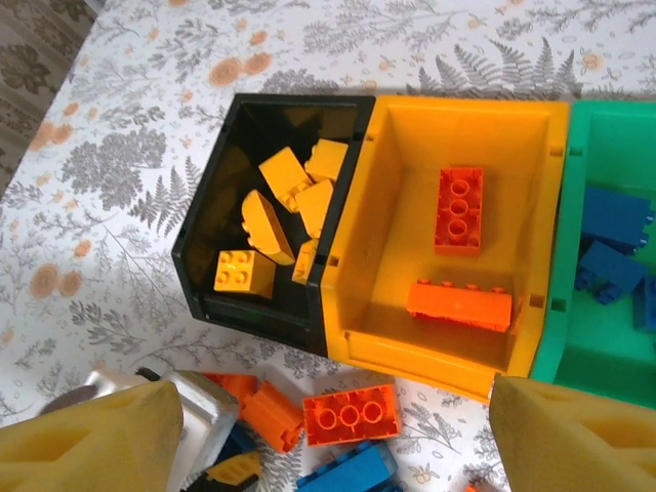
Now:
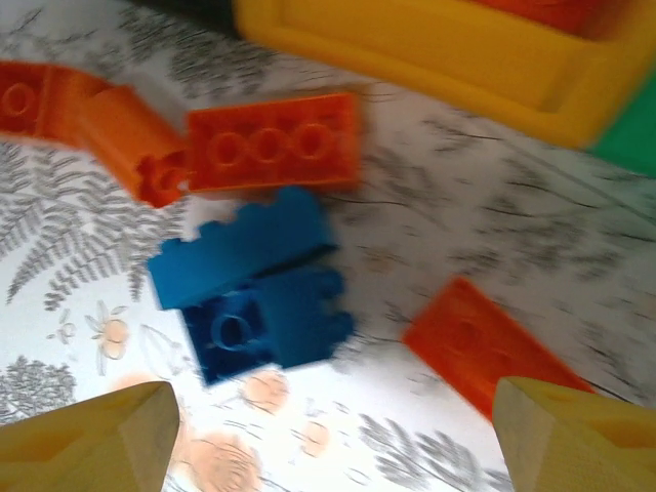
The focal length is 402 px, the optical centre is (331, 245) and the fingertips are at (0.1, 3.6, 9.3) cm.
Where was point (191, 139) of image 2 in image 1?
[308, 414]
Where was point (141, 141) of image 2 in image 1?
[283, 421]
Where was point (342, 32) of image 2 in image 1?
[382, 362]
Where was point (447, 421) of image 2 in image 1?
out of view
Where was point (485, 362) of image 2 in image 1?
out of view
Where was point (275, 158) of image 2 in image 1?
[353, 423]
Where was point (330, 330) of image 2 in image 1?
out of view
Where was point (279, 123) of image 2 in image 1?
[353, 402]
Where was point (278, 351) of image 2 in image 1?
out of view
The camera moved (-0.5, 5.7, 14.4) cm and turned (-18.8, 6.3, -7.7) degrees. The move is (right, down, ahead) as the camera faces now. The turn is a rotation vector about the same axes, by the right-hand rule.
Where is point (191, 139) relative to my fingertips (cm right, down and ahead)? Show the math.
Same point in image 1: (308, 414)
Lens distortion: small
Corrected for the turn = (308, 414) rotated by (18.8, -6.3, 7.7) degrees = (254, 268)
Shift in y = 268 − 139 = 129 px
Pixels from centre = 268 − 245 = 23 px
Depth = (focal length × move down − pixels from centre × move ahead) ÷ shift = (402 × 5.7 − 23 × 14.4) ÷ 129 = (2291.4 − 331.2) ÷ 129 = 1960.2 ÷ 129 = 15.2 cm
Right of the camera = (x − centre x) × depth ÷ focal length = (191 − 331) × 15.2 ÷ 402 = -5.3 cm
Down from the camera = (y − centre y) × depth ÷ focal length = (139 − 245) × 15.2 ÷ 402 = -4.0 cm
From the fingertips = (right, down, depth) − fingertips = (-5.3, -4.0, 15.2) − (0.1, 3.6, 9.3) = (-5.4, -7.6, 5.9) cm
Is that point where the fingertips would close? no
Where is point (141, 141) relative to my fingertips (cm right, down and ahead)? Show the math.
Same point in image 1: (283, 421)
Lens distortion: small
Corrected for the turn = (283, 421) rotated by (18.8, -6.3, 7.7) degrees = (229, 271)
Shift in y = 271 − 141 = 130 px
Pixels from centre = 271 − 245 = 26 px
Depth = (focal length × move down − pixels from centre × move ahead) ÷ shift = (402 × 5.7 − 26 × 14.4) ÷ 130 = (2291.4 − 374.4) ÷ 130 = 1917 ÷ 130 = 14.7 cm
Right of the camera = (x − centre x) × depth ÷ focal length = (141 − 331) × 14.7 ÷ 402 = -6.9 cm
Down from the camera = (y − centre y) × depth ÷ focal length = (141 − 245) × 14.7 ÷ 402 = -3.8 cm
From the fingertips = (right, down, depth) − fingertips = (-6.9, -3.8, 14.7) − (0.1, 3.6, 9.3) = (-7.0, -7.4, 5.4) cm
Is that point where the fingertips would close? no
